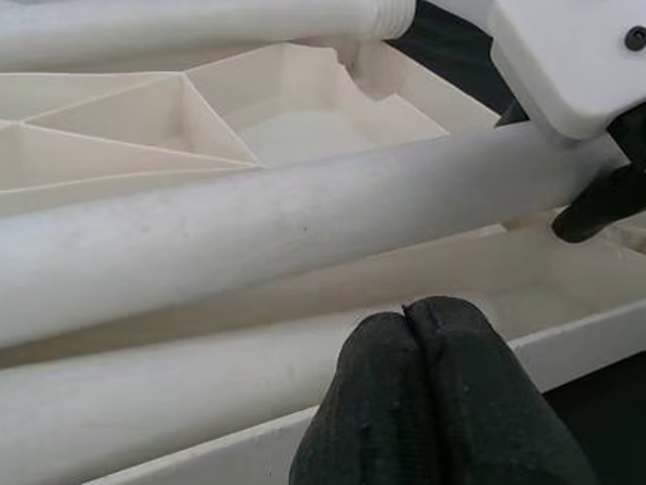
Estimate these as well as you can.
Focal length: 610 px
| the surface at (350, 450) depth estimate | 0.062 meters |
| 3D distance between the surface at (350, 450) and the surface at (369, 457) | 0.002 meters |
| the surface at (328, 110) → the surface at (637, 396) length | 0.250 meters |
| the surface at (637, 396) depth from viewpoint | 0.228 meters |
